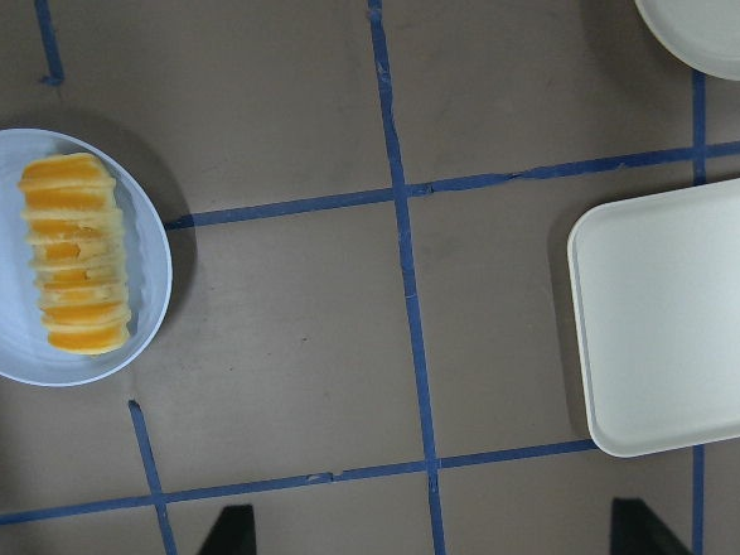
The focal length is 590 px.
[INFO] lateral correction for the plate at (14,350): 31.5 cm to the left
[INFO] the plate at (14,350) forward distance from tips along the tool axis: 30.9 cm
